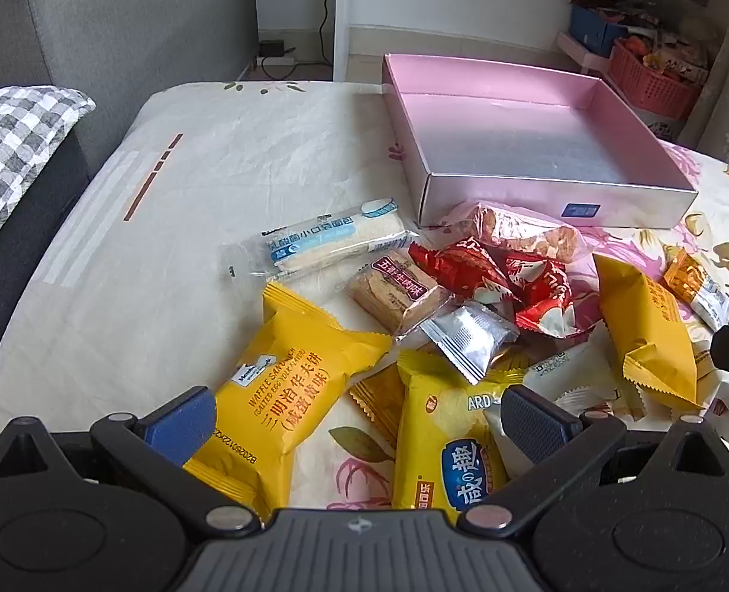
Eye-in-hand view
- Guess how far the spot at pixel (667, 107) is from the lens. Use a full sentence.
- From where the picture was taken, the spot at pixel (667, 107) is about 79.3 cm away.
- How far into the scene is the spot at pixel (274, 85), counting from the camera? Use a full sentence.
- Along the camera's viewing axis, the spot at pixel (274, 85) is 40.5 cm out.
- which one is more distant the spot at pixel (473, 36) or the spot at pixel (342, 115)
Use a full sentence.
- Of the spot at pixel (473, 36) and the spot at pixel (342, 115), the more distant from the viewpoint is the spot at pixel (473, 36).
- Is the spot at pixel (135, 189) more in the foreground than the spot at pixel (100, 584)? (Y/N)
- N.
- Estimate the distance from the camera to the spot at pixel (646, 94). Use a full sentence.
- The spot at pixel (646, 94) lies at roughly 78.2 cm from the camera.
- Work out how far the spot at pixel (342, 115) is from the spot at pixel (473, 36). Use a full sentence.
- The segment joining the spot at pixel (342, 115) and the spot at pixel (473, 36) has a length of 98.2 cm.
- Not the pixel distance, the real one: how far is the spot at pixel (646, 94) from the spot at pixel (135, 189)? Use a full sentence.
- A string stretched from the spot at pixel (646, 94) to the spot at pixel (135, 189) would measure 102.7 cm.
